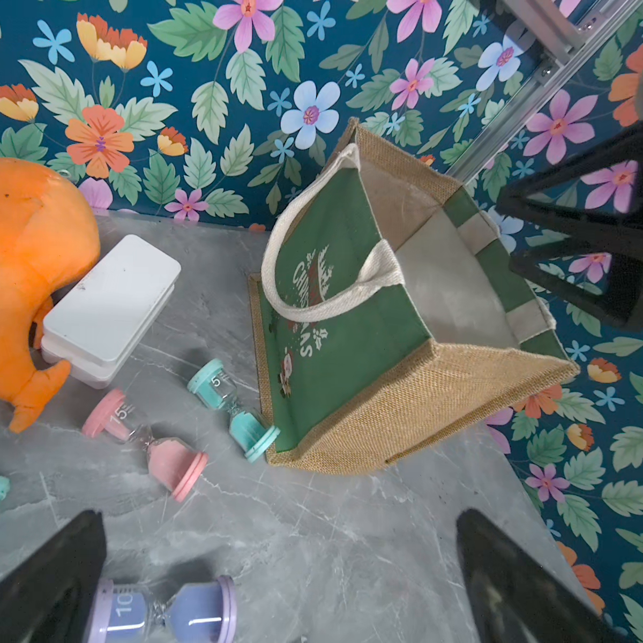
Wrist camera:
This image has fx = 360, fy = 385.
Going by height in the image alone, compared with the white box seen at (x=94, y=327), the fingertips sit lower.
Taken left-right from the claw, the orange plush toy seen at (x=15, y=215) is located 22 centimeters to the left.
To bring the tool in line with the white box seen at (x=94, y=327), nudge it left.
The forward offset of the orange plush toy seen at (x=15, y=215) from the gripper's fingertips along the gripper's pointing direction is 24 centimeters.
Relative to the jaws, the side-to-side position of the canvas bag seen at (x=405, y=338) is 8 centimeters to the right.
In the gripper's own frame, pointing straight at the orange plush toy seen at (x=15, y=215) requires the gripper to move up.
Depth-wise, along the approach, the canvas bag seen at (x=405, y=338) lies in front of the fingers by 16 centimeters.
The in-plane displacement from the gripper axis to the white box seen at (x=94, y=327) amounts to 17 centimeters to the left and 6 centimeters down.
